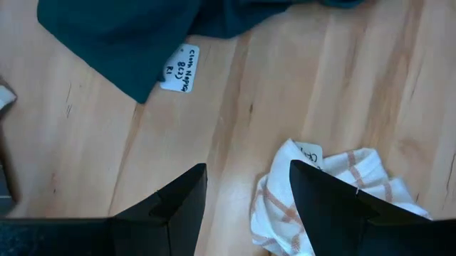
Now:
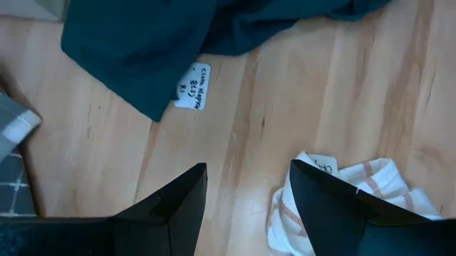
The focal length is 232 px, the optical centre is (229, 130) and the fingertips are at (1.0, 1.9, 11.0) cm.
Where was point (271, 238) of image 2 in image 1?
[254, 224]
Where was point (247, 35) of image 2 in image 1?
[238, 18]
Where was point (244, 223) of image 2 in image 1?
[227, 209]
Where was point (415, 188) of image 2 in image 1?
[394, 178]
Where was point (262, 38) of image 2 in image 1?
[253, 21]
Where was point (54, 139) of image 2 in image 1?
[30, 118]
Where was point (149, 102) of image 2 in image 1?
[133, 82]
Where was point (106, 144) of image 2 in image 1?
[87, 124]
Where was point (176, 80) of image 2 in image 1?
[163, 61]
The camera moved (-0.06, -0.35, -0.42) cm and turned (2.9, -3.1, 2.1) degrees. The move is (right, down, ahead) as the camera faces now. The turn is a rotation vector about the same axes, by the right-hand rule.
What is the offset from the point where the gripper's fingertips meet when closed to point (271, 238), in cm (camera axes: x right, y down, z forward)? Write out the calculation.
In image 1: (254, 224)
Lens distortion: small
Corrected for the turn = (254, 224) rotated by (-2.9, 3.1, -2.1) degrees = (271, 238)
Shift in x = 271 - 271 = 0 px, too small to triangulate
Depth by eye: about 20.9 cm
Right of the camera: about 3.8 cm
Down from the camera: about 9.9 cm
From the fingertips = (right, down, depth) - fingertips = (3.8, 9.9, 20.9) - (1.0, 1.9, 11.0) = (2.8, 8.0, 9.9) cm
Is that point where the fingertips would close? no
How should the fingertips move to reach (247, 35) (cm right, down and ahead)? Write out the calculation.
In image 1: (238, 18)
Lens distortion: small
Corrected for the turn = (238, 18) rotated by (-2.9, 3.1, -2.1) degrees = (246, 31)
Shift in y = 31 - 35 = -4 px, too small to triangulate
Depth by eye: about 23.3 cm
Right of the camera = (x - centre x) * depth / focal length = (247 - 229) * 23.3 / 232 = 1.8 cm
Down from the camera = (y - centre y) * depth / focal length = (35 - 130) * 23.3 / 232 = -9.5 cm
From the fingertips = (right, down, depth) - fingertips = (1.8, -9.5, 23.3) - (1.0, 1.9, 11.0) = (0.8, -11.4, 12.3) cm
Is that point where the fingertips would close? no
